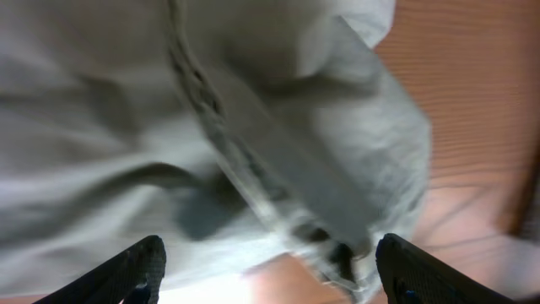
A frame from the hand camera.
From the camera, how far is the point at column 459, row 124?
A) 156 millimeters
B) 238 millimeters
B
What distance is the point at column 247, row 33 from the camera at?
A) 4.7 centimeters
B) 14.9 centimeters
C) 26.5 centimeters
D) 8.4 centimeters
B
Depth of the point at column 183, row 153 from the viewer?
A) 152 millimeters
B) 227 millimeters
A
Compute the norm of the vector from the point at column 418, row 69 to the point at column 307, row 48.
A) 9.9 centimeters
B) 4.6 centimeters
A
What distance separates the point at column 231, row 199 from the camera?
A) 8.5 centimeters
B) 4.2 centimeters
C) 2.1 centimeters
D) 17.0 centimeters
D
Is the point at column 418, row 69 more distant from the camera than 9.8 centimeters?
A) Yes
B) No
A
